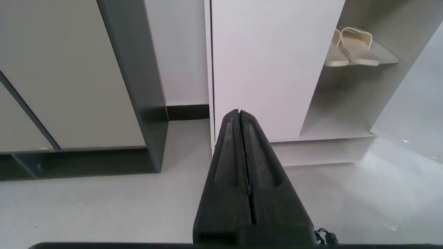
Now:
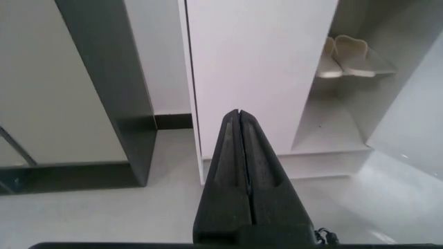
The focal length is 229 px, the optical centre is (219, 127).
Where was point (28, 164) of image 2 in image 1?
[52, 149]
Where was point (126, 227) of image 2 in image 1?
[143, 209]
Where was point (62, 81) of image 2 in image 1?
[92, 69]
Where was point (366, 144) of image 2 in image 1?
[369, 131]
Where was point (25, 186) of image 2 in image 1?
[47, 172]
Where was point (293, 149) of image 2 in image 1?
[301, 136]
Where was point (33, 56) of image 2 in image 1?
[68, 44]
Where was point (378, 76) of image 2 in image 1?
[381, 66]
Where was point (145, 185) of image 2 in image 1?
[160, 171]
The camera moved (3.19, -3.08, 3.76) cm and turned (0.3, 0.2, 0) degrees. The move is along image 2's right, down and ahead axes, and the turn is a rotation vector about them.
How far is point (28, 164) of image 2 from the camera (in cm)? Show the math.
Same point in image 1: (52, 149)
Lens distortion: small
Corrected for the turn = (52, 149) rotated by (-0.3, -0.2, 0) degrees = (51, 150)
Disparity in x = 51 - 28 = 23 px
Pixels from centre = 51 - 219 = -168 px
Depth = (focal length * move right - pixels from centre * move ahead) / disparity = (229 * 3.19 - (-168) * 3.76) / 23 = (730.51 - (-631.68)) / 23 = 1362.19 / 23 = 59.2 cm
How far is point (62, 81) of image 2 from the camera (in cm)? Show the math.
Same point in image 1: (92, 69)
Lens distortion: small
Corrected for the turn = (92, 69) rotated by (-0.3, -0.2, 0) degrees = (91, 70)
Disparity in x = 91 - 62 = 29 px
Pixels from centre = 91 - 219 = -128 px
Depth = (focal length * move right - pixels from centre * move ahead) / disparity = (229 * 3.19 - (-128) * 3.76) / 29 = (730.51 - (-481.28)) / 29 = 1211.79 / 29 = 41.8 cm
